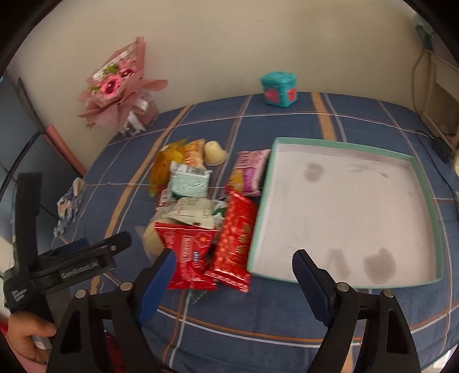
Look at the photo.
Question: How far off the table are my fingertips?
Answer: I'd estimate 9.5 cm.

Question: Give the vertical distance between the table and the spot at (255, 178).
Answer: It's 2.8 cm up.

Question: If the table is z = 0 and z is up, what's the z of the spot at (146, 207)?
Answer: Its height is 0.0 cm.

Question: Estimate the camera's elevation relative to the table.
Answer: It's 21.9 cm up.

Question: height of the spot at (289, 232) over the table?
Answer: It's 0.0 cm up.

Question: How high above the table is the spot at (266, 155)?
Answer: It's 2.5 cm up.

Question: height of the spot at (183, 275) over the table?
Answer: Its height is 5.1 cm.

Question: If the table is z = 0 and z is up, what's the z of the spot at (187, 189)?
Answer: It's 2.9 cm up.

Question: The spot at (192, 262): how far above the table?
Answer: It's 5.6 cm up.

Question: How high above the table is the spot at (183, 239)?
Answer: It's 6.2 cm up.

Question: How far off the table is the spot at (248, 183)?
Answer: Its height is 3.1 cm.

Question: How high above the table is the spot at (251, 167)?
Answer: Its height is 3.4 cm.

